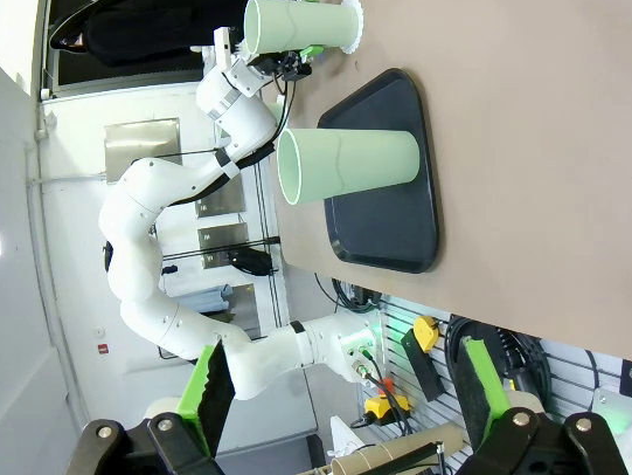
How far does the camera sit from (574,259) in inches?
12.02

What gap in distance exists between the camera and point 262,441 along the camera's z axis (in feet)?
15.077

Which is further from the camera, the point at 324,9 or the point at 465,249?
the point at 324,9

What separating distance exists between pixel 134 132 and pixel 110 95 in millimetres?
502

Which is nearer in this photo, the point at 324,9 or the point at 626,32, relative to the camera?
the point at 626,32

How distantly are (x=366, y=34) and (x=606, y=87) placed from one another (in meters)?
0.396

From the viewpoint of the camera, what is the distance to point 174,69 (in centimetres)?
409.3

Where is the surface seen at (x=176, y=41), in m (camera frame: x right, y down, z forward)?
(-0.806, -1.110, 2.162)

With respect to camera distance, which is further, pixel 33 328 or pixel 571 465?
pixel 33 328

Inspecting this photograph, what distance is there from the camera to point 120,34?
199.8 centimetres

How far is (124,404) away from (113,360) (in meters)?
0.498

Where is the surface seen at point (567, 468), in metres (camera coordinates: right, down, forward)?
(0.062, 0.058, 0.082)

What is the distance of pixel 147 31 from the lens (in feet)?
6.603

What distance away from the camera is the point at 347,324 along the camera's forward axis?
1.007 m

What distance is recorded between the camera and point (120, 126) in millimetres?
3907

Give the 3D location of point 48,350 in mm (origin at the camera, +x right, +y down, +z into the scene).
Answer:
(-2594, 1087, 3439)

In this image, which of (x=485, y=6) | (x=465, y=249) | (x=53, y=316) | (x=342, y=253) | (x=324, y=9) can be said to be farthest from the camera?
(x=53, y=316)

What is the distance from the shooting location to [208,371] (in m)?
0.129

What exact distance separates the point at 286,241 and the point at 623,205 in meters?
0.931

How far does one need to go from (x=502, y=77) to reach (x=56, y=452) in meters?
4.230

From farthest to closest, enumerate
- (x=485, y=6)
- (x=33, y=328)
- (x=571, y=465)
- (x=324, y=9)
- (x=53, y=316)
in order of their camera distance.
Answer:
(x=53, y=316) → (x=33, y=328) → (x=324, y=9) → (x=485, y=6) → (x=571, y=465)

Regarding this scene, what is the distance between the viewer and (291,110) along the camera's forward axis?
93.7 centimetres

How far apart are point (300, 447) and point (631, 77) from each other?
5.283 metres
